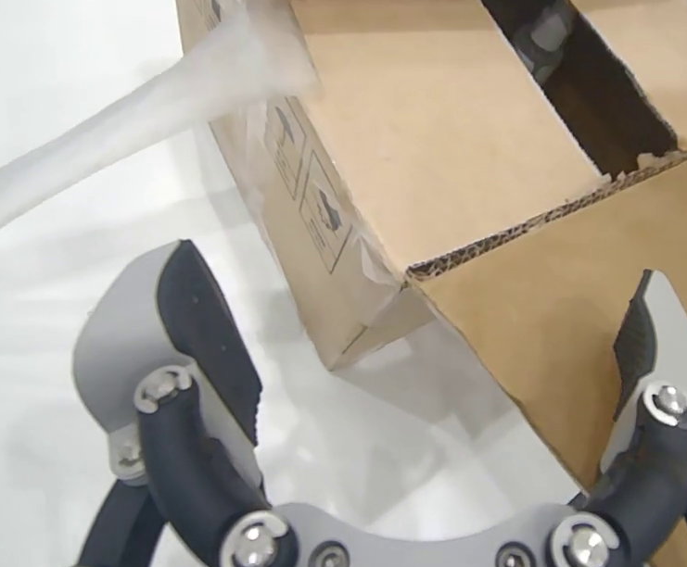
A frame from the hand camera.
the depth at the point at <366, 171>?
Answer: About 15.1 cm
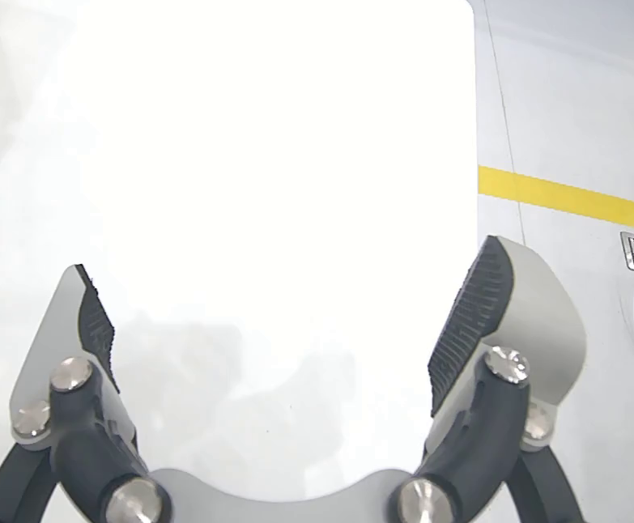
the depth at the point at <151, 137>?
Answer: About 26.1 cm
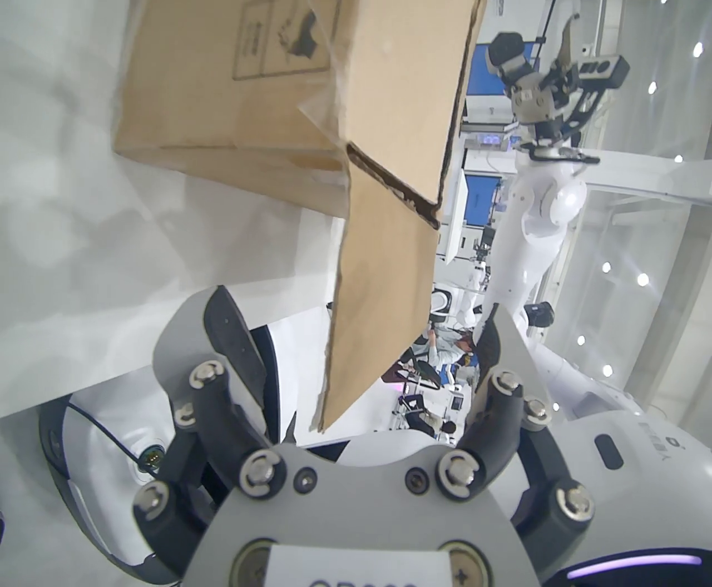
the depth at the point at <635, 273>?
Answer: About 465.3 cm
